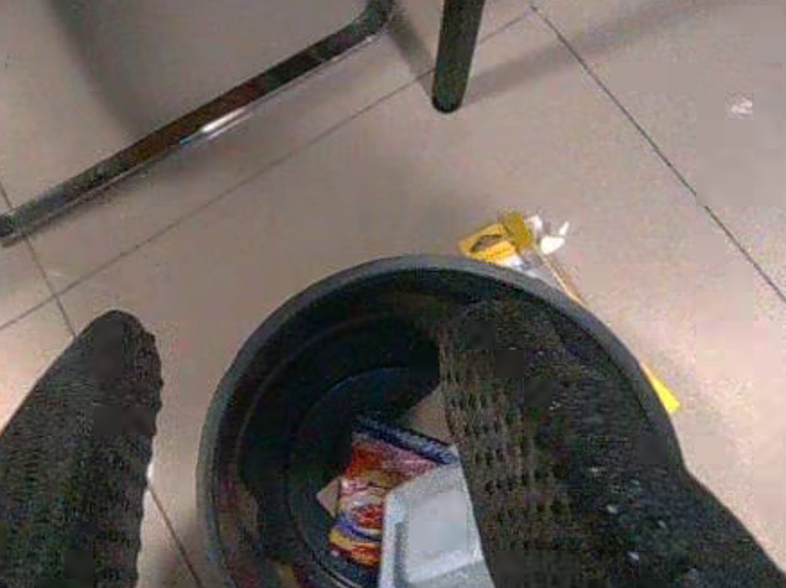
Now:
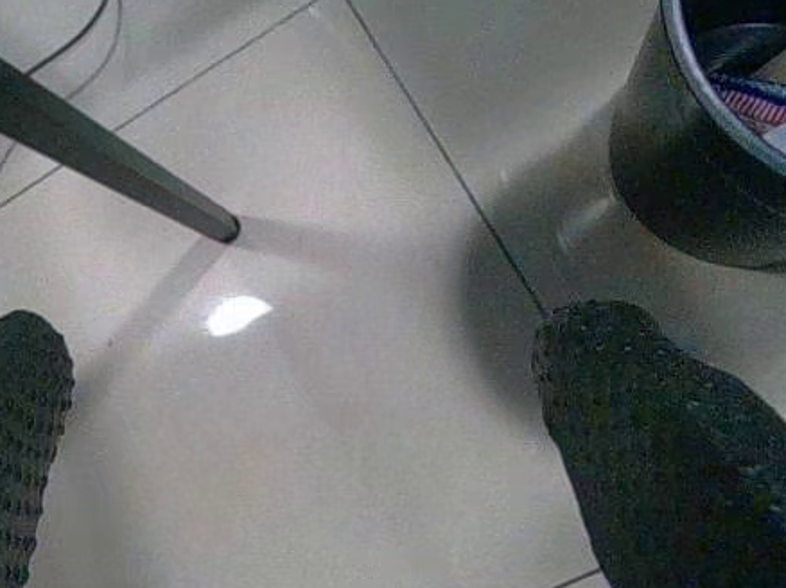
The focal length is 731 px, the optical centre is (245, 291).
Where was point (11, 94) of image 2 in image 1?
out of view
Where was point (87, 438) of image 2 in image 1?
out of view
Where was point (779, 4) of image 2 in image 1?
[412, 363]
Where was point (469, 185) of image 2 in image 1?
[164, 506]
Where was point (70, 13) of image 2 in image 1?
out of view
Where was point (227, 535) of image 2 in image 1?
out of view
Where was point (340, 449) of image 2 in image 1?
out of view
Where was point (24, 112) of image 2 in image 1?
out of view
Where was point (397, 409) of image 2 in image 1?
out of view
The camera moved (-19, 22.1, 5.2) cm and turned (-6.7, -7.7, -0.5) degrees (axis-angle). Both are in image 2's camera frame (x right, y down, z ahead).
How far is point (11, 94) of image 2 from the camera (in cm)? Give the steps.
In image 1: out of view, so can't triangulate
Estimated depth ≈ 33.2 cm
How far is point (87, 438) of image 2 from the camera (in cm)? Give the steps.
In image 1: out of view, so can't triangulate
Estimated depth ≈ 75.1 cm
